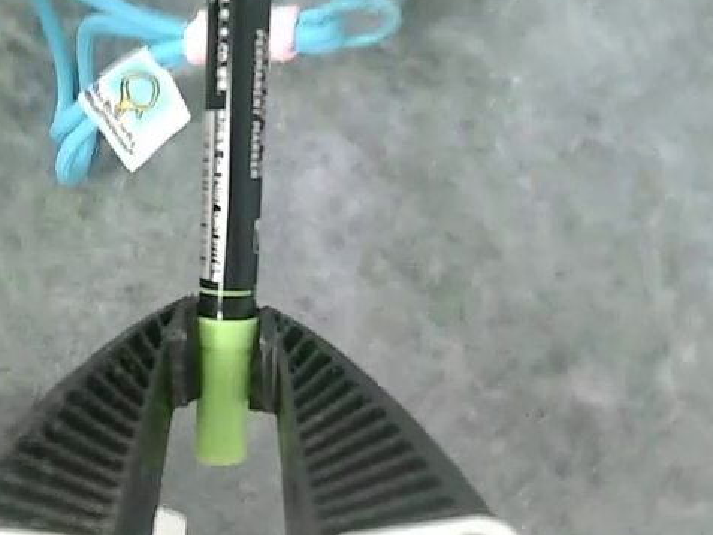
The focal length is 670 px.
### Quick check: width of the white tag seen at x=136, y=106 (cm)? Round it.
3 cm wide.

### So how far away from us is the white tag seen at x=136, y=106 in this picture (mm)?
That's 245 mm.

